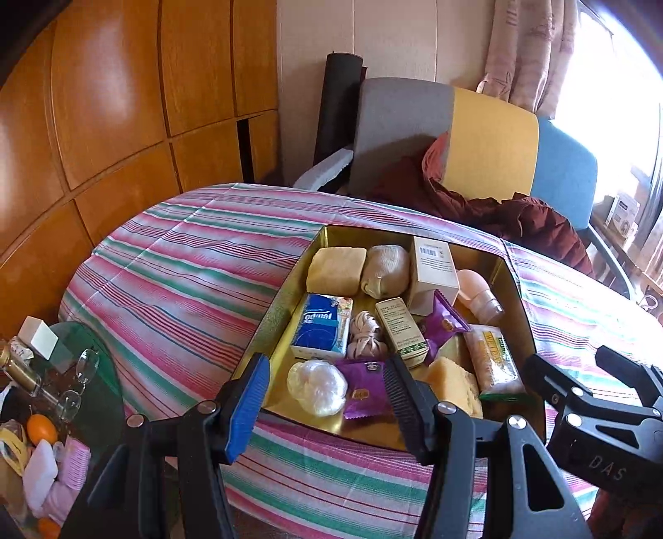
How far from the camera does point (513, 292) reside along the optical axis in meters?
0.258

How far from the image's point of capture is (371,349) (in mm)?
239

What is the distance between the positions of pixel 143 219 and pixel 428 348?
68.5cm

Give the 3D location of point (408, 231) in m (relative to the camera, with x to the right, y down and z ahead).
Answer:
(0.151, -0.104, 0.436)

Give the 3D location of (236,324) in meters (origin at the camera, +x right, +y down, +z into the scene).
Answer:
(-0.109, 0.043, 0.295)

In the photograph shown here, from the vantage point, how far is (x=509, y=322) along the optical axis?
252 millimetres

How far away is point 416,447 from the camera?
0.218ft

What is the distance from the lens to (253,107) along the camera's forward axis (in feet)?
3.110

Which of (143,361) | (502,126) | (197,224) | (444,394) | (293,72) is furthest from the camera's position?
(293,72)

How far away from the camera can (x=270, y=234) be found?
441 millimetres

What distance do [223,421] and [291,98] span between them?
4.869ft

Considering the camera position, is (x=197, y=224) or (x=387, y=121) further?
(x=387, y=121)

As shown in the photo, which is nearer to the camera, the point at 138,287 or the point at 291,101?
the point at 138,287

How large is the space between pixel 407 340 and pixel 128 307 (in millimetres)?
390

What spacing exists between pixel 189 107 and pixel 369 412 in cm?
100.5

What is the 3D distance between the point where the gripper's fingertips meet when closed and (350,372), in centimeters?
9.9

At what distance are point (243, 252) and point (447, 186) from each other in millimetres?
842

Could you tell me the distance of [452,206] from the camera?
0.642 m

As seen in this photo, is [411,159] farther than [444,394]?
Yes

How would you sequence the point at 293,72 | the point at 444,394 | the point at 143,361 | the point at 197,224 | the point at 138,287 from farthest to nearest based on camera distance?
the point at 293,72 → the point at 197,224 → the point at 138,287 → the point at 143,361 → the point at 444,394

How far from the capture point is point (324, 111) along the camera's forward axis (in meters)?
0.946

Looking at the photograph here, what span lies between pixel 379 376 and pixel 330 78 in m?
1.201

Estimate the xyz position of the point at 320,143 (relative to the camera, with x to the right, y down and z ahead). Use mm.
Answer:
(-21, -665, 1027)

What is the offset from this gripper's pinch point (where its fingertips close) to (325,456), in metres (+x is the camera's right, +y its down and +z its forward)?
(0.000, 0.108, 0.054)

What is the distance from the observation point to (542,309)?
0.298 metres

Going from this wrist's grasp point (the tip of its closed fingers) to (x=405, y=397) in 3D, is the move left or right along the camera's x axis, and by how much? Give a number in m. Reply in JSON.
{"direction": "right", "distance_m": 0.030}

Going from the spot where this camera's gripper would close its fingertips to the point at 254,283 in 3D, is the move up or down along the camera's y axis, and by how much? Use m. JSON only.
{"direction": "up", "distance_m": 0.043}
